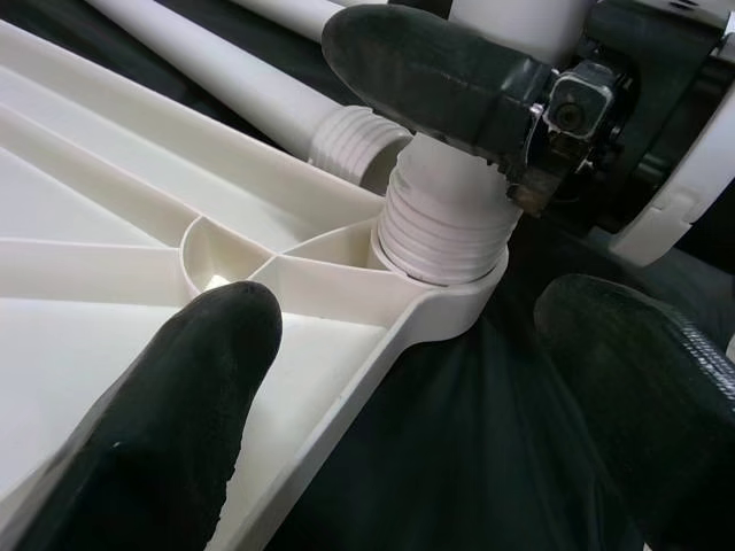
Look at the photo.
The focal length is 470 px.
The vector from the surface at <485, 138> to the surface at <659, 457> has a length of 66mm.
Between the surface at <485, 138> and the surface at <409, 274>, the one that comes first in depth is the surface at <485, 138>.
Relative to the surface at <598, 373>, the surface at <368, 87> is further back by 27mm.
Seen from the camera, the surface at <690, 69> lies at a depth of 90mm.
Seen from the camera, the surface at <659, 457> lies at a depth of 65mm.
